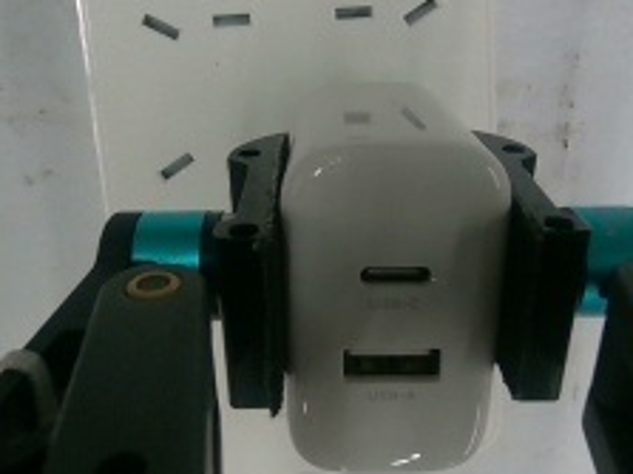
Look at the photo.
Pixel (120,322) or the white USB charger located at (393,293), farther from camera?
white USB charger located at (393,293)
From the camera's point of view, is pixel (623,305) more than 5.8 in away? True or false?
False.
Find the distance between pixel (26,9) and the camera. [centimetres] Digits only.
14.7
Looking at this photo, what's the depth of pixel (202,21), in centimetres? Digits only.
12.4
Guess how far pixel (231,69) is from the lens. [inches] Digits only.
5.0
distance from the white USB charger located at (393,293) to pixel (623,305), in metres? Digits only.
0.030
